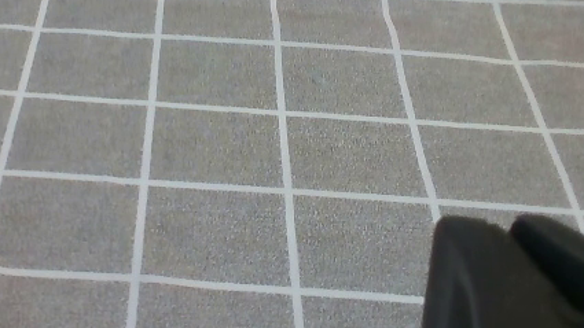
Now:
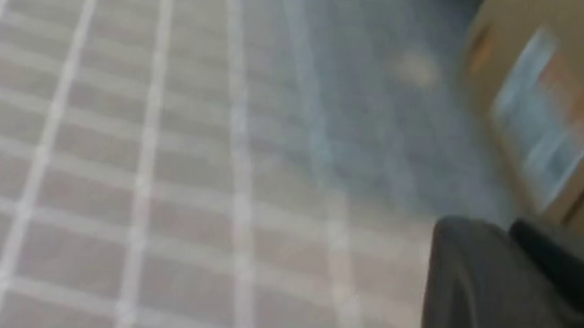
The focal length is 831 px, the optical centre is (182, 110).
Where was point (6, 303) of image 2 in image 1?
[160, 125]
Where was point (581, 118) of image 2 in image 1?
out of view
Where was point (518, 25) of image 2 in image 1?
out of view
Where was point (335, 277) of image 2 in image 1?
[504, 43]
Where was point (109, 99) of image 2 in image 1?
out of view
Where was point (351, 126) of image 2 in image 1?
out of view
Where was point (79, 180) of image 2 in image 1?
out of view
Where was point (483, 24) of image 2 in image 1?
out of view
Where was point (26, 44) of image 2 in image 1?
out of view
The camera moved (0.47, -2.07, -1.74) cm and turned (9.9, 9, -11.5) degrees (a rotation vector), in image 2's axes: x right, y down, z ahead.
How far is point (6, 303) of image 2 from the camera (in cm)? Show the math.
Same point in image 1: (160, 125)
Lens distortion: small
Without the rotation = (160, 125) rotated by (-9.9, -9, 11.5) degrees = (9, 253)
Disparity in y = 253 - 303 = -50 px
Pixels from centre = 253 - 110 = 143 px
Depth = (focal length * move down - pixels from centre * move ahead) / disparity = (831 * (-2.07) - 143 * (-1.74)) / (-50) = (-1720.17 - (-248.82)) / (-50) = -1471.35 / (-50) = 29.4 cm
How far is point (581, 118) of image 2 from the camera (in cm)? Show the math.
Same point in image 1: out of view, so can't triangulate
Depth: about 44.5 cm
